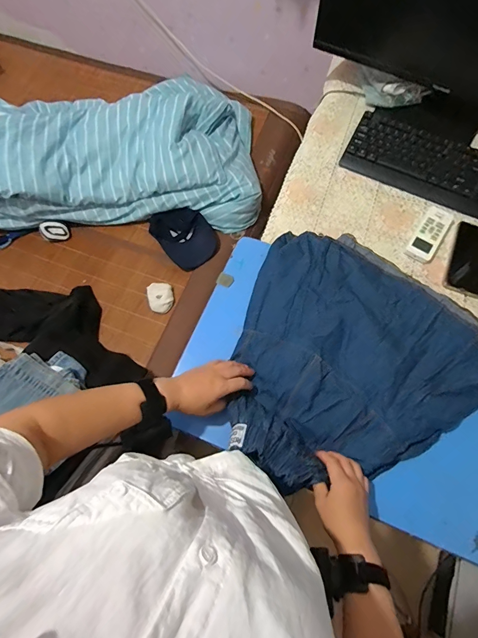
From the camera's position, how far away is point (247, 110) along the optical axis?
1.259 metres

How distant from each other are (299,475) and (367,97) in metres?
0.888

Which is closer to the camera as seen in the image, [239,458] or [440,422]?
[239,458]

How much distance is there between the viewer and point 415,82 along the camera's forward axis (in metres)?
0.802

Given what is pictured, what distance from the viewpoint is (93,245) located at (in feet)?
3.769

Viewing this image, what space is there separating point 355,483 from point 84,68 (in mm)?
1781

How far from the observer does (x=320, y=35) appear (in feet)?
2.626

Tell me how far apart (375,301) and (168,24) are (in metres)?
1.321

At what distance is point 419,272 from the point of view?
711mm

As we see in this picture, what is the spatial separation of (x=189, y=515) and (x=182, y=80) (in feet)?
4.814

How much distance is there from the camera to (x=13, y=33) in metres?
1.467

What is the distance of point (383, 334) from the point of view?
1.988 feet

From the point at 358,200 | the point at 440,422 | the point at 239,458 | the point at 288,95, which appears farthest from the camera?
the point at 288,95

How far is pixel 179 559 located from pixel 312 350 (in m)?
0.421

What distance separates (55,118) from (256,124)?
675 mm

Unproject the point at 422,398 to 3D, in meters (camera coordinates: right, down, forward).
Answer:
(0.296, 0.129, 0.557)

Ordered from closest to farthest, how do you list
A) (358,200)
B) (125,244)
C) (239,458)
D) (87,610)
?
(87,610) → (239,458) → (358,200) → (125,244)

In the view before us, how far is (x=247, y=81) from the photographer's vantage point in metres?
1.324

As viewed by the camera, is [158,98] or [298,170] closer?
[298,170]

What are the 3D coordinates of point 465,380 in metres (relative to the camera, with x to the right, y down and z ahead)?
(0.379, 0.103, 0.577)

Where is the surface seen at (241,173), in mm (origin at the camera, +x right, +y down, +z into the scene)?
(7, -457, 1082)

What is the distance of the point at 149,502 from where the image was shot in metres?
0.232

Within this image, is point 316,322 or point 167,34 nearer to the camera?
point 316,322
